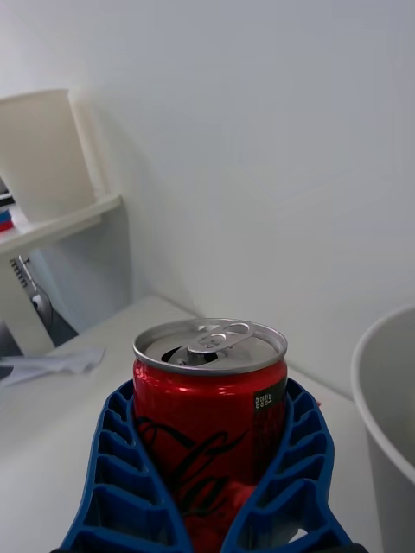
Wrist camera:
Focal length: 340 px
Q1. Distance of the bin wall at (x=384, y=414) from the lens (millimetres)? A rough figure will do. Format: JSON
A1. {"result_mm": 267}

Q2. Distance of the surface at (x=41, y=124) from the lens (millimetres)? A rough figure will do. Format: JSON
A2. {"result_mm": 697}

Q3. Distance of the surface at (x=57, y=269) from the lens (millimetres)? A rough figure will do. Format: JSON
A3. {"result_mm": 1410}

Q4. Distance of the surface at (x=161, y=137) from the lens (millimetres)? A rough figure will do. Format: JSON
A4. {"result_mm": 544}

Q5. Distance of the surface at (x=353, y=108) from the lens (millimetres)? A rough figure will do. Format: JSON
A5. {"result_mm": 298}

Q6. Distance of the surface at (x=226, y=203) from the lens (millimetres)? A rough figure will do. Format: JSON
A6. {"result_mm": 493}

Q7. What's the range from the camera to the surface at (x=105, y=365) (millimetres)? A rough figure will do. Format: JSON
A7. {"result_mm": 681}

